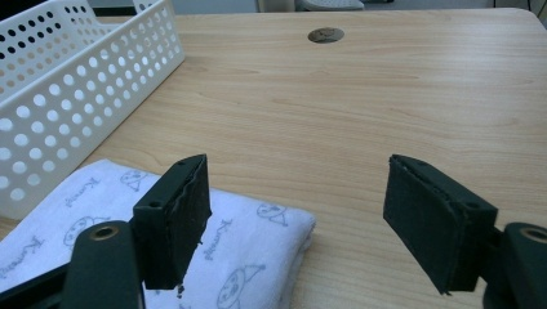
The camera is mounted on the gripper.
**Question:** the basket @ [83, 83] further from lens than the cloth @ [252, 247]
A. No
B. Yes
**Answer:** B

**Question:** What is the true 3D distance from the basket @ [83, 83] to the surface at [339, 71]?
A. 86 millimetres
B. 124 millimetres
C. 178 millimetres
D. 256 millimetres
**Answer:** D

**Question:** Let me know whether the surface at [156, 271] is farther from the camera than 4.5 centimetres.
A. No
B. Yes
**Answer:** B

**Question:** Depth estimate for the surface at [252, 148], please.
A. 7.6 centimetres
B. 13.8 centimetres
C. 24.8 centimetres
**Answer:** C

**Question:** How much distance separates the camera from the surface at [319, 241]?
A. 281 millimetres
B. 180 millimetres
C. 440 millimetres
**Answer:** B

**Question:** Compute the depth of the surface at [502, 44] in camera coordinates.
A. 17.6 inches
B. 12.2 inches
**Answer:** B

